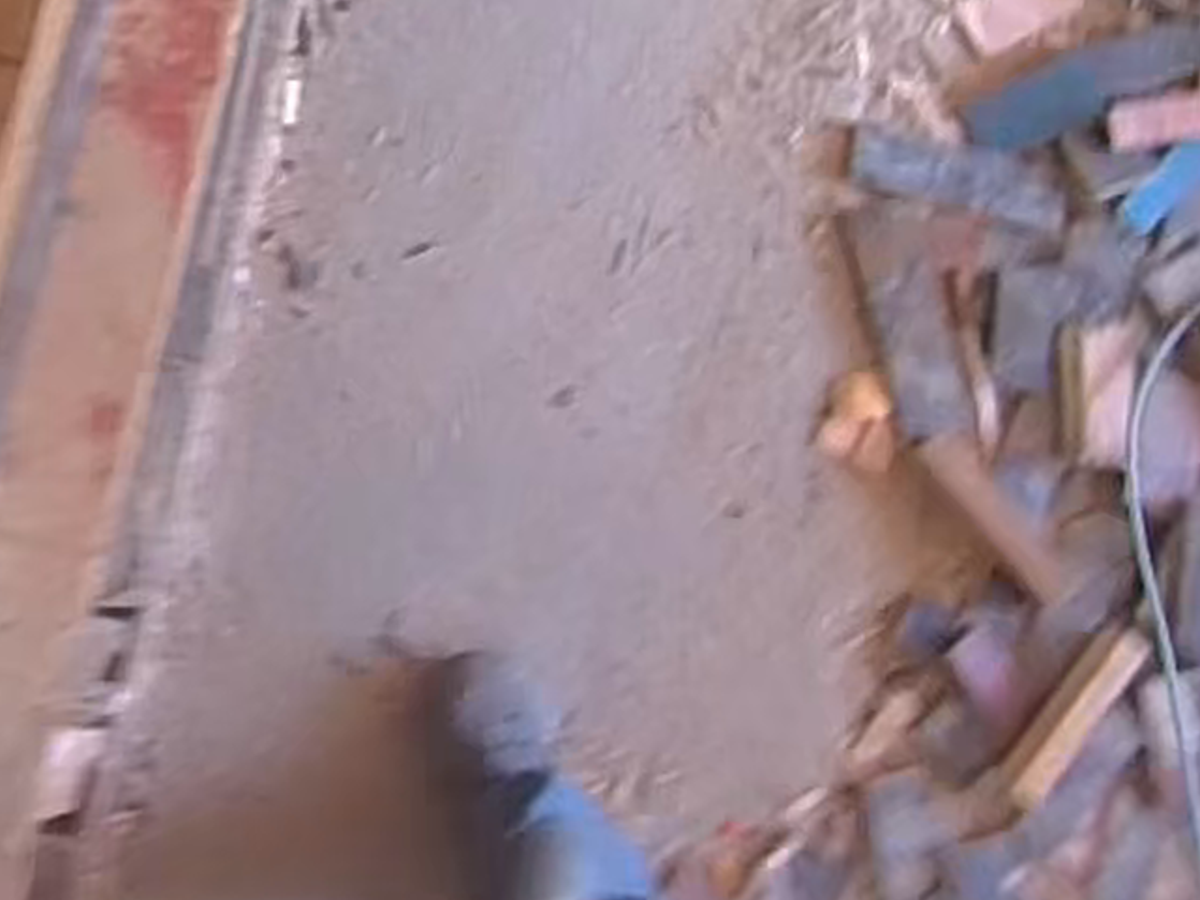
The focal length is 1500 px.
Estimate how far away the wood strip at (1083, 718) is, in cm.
155.9
